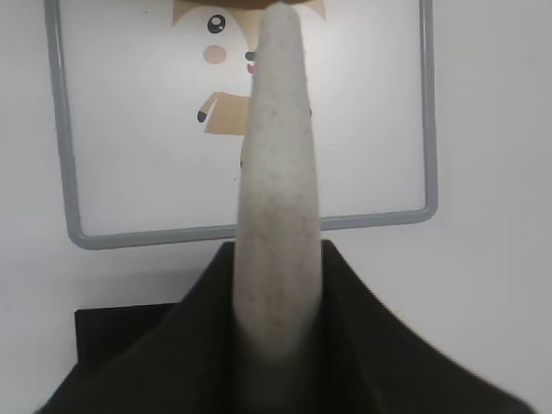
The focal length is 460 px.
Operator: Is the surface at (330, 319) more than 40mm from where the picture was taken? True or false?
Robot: True.
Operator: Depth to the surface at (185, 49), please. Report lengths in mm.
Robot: 260
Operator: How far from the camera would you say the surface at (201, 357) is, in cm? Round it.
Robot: 7
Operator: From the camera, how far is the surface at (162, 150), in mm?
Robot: 268
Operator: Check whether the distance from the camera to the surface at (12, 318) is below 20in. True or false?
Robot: True.
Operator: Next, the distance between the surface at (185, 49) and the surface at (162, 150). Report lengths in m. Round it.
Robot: 0.06
